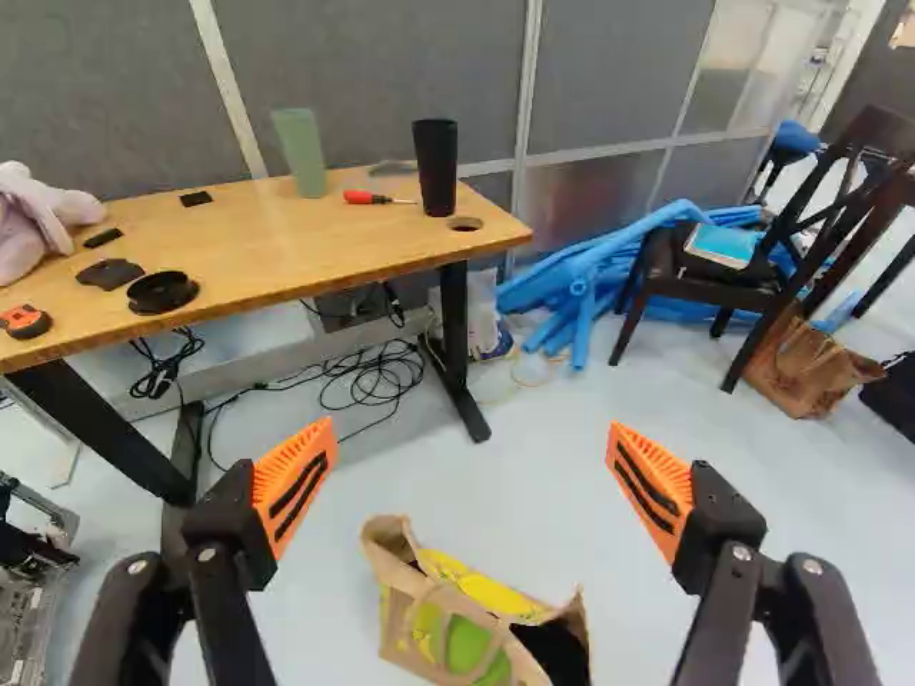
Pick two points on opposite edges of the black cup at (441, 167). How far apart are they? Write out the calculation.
Physical size ≈ 7.1 cm
Endpoints: (419, 167), (455, 167)
Size in the image = 455 − 419 = 36 px
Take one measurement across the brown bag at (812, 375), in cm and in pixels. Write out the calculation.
Physical size ≈ 29.4 cm
Endpoints: (788, 415), (834, 341)
Size in the image = √((834 − 788)² + (415 − 341)²) = 87 px
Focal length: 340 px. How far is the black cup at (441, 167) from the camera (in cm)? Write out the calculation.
Distance = focal length × physical size / size in the image = 340 × 7.1 / 36 = 67.1 cm
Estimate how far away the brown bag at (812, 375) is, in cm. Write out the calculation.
Distance = focal length × physical size / size in the image = 340 × 29.4 / 87 = 114.9 cm
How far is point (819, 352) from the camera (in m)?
1.105
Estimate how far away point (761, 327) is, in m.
1.116
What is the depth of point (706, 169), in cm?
184.6
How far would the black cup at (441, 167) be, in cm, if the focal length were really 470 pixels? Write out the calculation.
Distance = focal length × physical size / size in the image = 470 × 7.1 / 36 = 92.7 cm
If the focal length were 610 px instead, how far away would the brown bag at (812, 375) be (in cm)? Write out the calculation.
Distance = focal length × physical size / size in the image = 610 × 29.4 / 87 = 206.1 cm
